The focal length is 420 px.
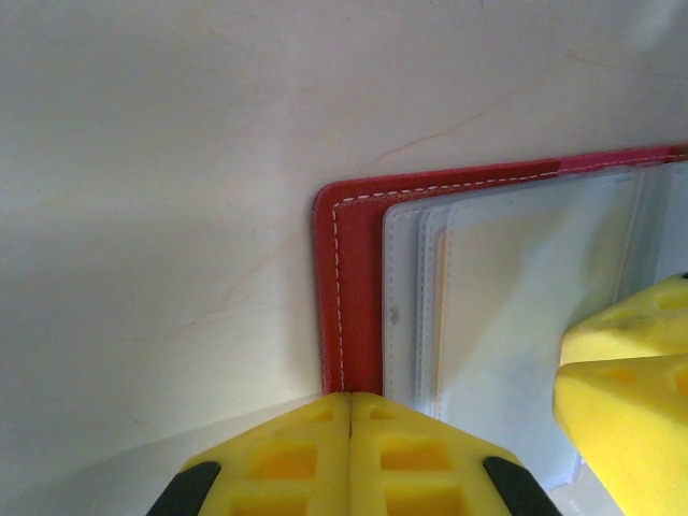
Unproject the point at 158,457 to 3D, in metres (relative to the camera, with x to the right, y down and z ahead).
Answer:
(-0.036, 0.038, 0.080)

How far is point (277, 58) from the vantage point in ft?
0.22

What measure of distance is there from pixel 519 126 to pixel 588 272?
1.72 inches

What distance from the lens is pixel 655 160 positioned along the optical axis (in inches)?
4.44

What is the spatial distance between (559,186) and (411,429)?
0.208ft

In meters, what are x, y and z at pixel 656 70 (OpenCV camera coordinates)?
(0.079, -0.047, 0.106)

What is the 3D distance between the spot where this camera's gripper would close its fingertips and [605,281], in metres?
0.08

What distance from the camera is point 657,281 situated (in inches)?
4.83

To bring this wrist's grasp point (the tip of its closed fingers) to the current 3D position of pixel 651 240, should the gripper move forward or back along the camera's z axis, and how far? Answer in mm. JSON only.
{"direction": "forward", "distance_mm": 22}

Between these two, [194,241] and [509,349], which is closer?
[194,241]

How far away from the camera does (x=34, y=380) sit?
6.7 centimetres

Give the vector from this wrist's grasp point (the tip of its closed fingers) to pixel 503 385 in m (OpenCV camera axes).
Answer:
(0.039, -0.002, 0.015)

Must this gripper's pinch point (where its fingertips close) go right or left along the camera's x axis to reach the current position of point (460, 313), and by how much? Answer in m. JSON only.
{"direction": "right", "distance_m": 0.024}

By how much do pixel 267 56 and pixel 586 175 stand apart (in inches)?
3.12

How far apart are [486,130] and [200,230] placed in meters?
0.06

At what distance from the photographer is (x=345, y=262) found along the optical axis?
8.2cm

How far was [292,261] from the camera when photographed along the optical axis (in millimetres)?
79

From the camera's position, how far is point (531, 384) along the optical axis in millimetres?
113

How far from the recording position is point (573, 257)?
0.342ft

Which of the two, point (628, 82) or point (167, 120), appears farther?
point (628, 82)

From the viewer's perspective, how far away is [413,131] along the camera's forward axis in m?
0.08

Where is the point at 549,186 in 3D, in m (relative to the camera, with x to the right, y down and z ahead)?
(0.046, -0.016, 0.095)

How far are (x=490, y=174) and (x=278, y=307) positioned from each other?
0.05 metres

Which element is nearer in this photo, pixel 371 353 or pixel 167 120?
pixel 167 120

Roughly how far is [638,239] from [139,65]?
0.404ft
